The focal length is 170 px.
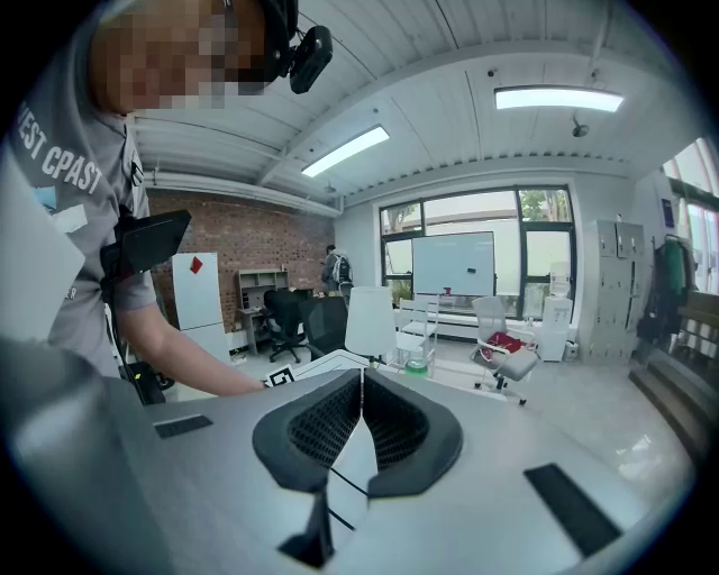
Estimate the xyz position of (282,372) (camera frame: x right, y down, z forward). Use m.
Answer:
(-0.187, 0.200, 0.355)

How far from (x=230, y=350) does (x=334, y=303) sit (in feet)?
6.82

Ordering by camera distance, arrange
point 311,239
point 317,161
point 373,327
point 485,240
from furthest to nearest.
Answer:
point 311,239 > point 485,240 > point 317,161 > point 373,327

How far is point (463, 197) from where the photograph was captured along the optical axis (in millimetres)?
2550

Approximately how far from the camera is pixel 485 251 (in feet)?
6.42

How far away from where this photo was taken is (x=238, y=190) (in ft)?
6.48

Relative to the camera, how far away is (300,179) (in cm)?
261.4

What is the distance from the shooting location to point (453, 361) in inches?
78.91

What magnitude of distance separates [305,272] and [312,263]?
0.929 feet

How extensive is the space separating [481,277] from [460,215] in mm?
1325

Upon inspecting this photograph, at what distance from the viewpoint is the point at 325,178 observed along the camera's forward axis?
8.824 feet

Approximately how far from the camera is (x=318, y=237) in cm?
367.2

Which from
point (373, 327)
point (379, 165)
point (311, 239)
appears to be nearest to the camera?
point (373, 327)

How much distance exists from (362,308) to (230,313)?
2.77 meters

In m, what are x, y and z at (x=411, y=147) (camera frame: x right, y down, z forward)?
(0.682, -1.924, 1.887)

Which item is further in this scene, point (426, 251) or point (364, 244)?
point (364, 244)

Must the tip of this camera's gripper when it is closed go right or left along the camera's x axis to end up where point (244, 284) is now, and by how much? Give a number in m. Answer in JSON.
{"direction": "left", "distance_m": 1.864}

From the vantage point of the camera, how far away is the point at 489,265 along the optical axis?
6.397 feet

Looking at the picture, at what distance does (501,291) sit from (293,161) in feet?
12.63

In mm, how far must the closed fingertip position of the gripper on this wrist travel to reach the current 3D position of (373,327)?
352

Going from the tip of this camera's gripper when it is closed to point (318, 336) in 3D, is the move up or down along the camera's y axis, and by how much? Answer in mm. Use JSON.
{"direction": "down", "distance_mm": 361}

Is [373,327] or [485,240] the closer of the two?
[373,327]

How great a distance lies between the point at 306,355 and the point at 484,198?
3923 millimetres

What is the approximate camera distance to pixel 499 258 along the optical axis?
91.58 inches

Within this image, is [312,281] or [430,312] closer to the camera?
[430,312]

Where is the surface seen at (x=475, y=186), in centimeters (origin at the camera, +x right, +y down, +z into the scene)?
(190.4, -168.9, 227.9)

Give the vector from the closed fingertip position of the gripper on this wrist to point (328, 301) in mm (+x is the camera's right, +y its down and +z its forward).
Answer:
(-311, 80, 1485)
